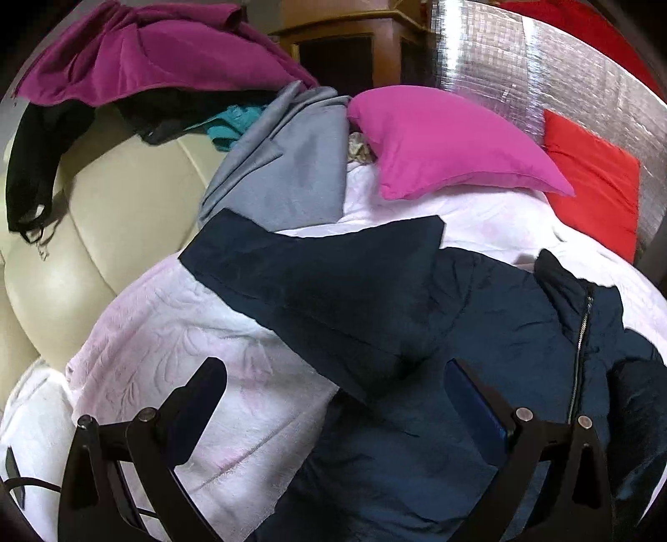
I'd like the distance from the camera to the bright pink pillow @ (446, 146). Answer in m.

0.291 m

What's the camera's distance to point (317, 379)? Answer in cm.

21.9 cm

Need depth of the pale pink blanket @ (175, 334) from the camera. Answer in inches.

10.7 in

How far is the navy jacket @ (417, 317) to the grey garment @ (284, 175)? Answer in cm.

34.4 cm

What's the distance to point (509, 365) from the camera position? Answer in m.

0.194 m

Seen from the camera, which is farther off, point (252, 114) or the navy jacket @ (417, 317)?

point (252, 114)

